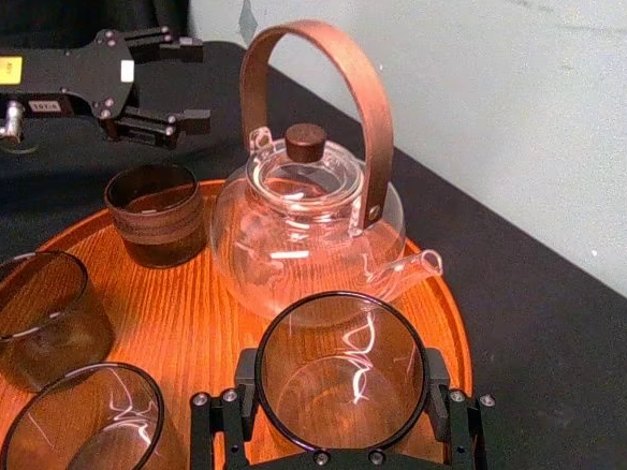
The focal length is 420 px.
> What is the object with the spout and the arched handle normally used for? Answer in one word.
Pouring
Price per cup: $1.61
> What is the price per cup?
$1.61 per cup
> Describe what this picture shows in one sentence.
A gripper holds a clear tinted glass over a round orange wooden tray with a glass teapot and several cups, while another black robot gripper reaches in from the left.
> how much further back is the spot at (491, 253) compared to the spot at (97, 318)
0.099 metres more distance.
